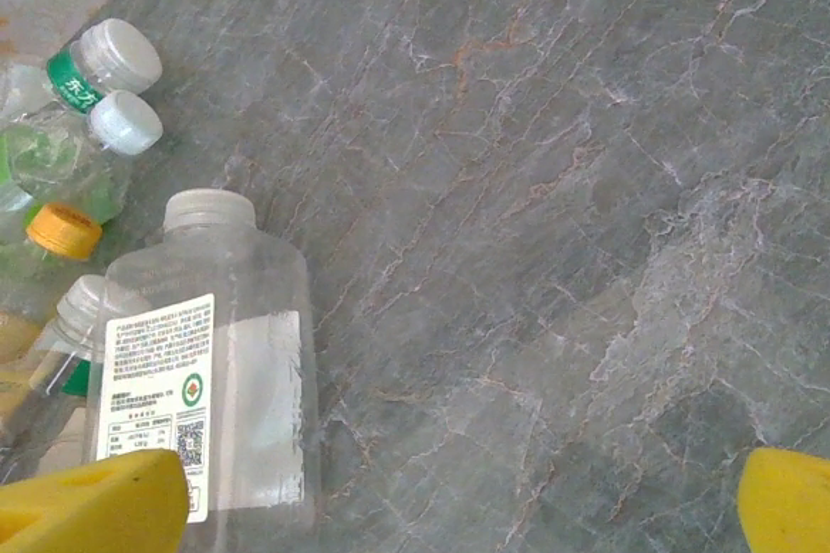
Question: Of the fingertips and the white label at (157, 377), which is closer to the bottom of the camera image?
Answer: The fingertips are closer to the bottom edge than the white label at (157, 377).

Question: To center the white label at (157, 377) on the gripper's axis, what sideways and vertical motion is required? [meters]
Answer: The sideways and vertical offset from the gripper's axis to the white label at (157, 377) is 0.122 m left and 0.064 m down.

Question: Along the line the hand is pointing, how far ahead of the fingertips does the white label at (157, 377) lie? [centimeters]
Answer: That'd be 11.0 cm.

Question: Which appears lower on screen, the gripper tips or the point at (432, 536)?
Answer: In the picture, the point at (432, 536) appears lower than the gripper tips.

